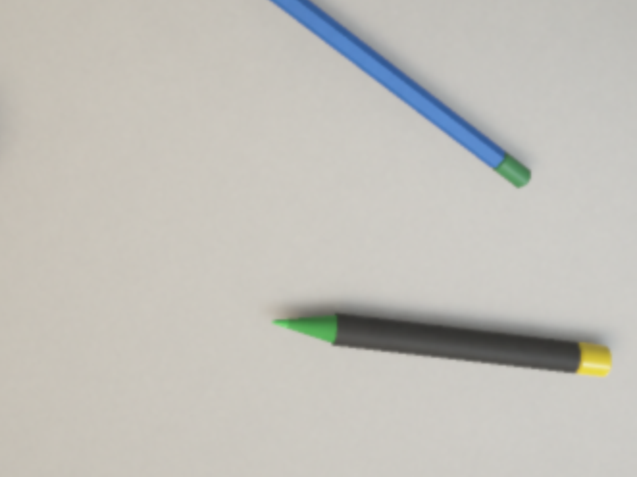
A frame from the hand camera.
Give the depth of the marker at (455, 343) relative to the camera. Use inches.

It's about 13 inches away.

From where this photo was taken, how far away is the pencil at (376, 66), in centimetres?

Roughly 29 centimetres from the viewpoint.

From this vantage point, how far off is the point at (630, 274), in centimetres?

Somewhere near 34 centimetres.

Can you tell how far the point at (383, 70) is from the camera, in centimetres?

Looks like 29 centimetres.

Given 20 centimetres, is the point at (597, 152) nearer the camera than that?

No.

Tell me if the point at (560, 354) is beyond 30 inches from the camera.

No.

